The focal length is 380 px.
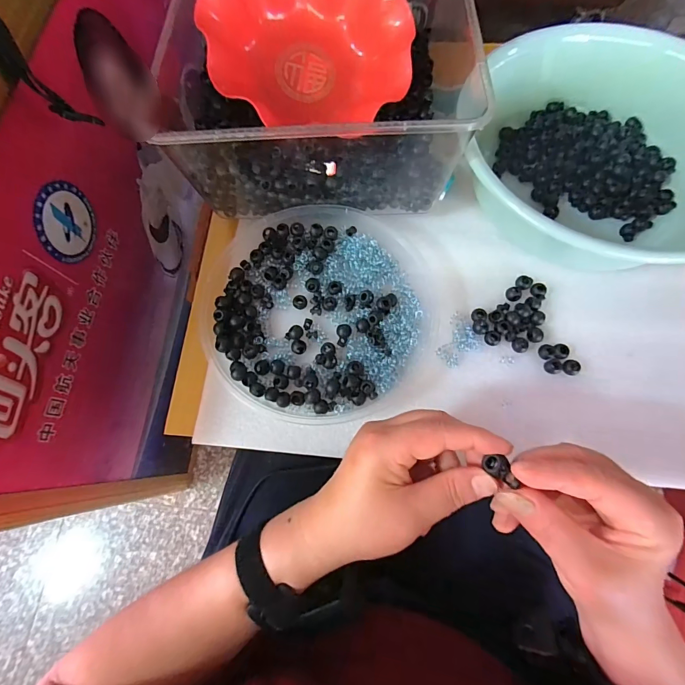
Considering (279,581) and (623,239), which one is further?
(623,239)

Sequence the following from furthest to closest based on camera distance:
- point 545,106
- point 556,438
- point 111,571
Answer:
point 111,571
point 545,106
point 556,438

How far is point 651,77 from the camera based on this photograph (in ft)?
1.375

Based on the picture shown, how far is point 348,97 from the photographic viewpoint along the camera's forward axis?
45.1 centimetres

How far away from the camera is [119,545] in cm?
81.6

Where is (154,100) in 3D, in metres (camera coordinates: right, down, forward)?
(-0.282, -0.362, 0.541)

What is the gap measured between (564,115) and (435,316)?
315 millimetres

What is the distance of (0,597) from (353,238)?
106.1 centimetres

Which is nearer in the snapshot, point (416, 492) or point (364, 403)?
point (416, 492)

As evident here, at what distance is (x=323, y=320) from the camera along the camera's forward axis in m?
0.401

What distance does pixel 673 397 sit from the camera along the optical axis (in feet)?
1.226

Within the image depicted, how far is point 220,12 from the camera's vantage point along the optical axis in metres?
0.399

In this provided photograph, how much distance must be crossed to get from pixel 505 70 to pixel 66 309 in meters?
0.576

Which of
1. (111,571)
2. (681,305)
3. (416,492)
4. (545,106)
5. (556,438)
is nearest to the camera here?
(416,492)

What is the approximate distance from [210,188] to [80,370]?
0.951 ft

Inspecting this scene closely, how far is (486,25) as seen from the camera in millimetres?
1323

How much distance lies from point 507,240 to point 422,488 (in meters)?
0.318

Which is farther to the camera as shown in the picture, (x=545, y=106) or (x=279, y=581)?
(x=545, y=106)

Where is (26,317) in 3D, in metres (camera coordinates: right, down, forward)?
(-0.330, -0.026, 0.380)

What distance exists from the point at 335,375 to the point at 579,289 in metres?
0.278

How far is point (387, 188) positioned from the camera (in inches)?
14.99

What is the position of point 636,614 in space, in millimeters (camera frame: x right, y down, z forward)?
(176, 162, 236)

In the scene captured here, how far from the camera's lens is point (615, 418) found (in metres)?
0.369
